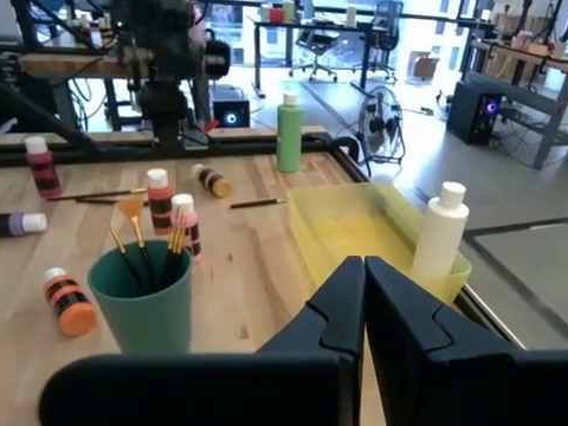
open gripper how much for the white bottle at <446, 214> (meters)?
0.047

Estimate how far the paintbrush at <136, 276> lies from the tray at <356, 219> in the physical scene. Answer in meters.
0.385

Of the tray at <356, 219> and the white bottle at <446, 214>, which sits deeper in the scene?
tray

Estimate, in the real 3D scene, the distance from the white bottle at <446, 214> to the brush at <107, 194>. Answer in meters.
0.576

